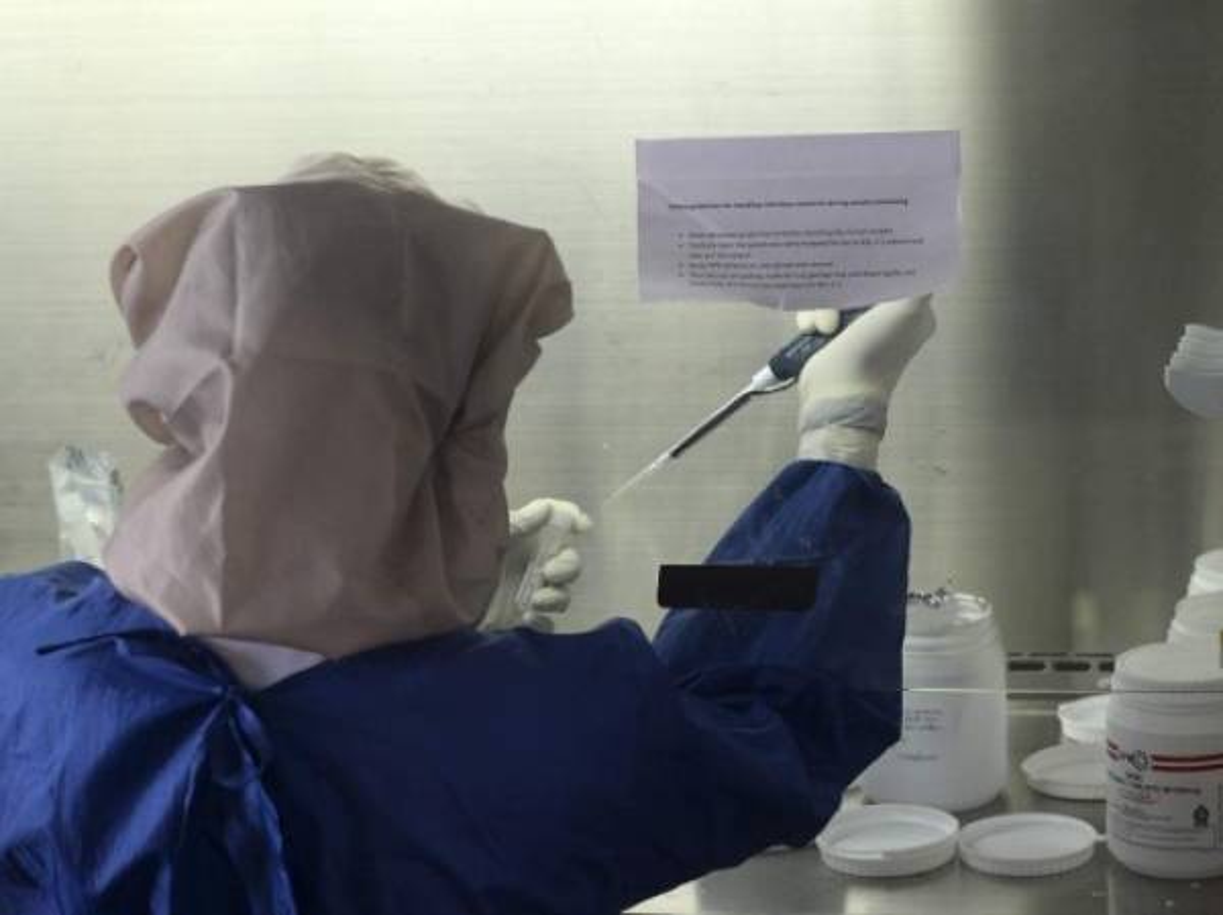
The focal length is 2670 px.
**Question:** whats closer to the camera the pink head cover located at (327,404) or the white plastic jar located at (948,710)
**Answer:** pink head cover

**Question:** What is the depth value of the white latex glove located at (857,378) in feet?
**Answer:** 7.2

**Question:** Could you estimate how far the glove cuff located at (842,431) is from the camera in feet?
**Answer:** 7.2

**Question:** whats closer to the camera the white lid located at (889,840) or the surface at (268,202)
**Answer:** surface at (268,202)

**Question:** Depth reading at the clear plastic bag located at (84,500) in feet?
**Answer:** 7.7

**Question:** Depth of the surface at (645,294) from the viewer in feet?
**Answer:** 7.3

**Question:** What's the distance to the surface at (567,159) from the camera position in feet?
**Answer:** 7.4

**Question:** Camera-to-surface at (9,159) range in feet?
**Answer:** 7.6

